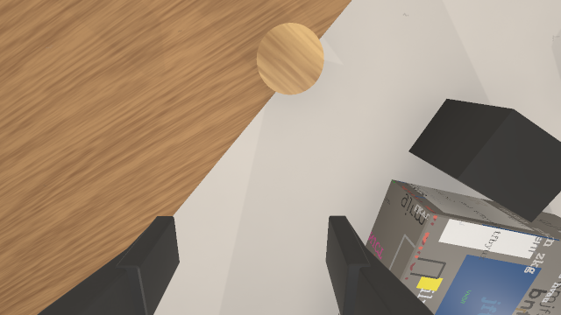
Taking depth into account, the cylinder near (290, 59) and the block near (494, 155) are 105 mm apart.
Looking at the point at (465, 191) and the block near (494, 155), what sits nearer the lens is the block near (494, 155).
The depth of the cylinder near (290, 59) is 126 mm.
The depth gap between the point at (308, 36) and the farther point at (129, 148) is 36 mm.
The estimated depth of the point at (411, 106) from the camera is 160 mm.
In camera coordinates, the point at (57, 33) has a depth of 139 mm.
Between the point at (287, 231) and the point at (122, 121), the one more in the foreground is the point at (122, 121).
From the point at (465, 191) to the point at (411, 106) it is 74 mm.
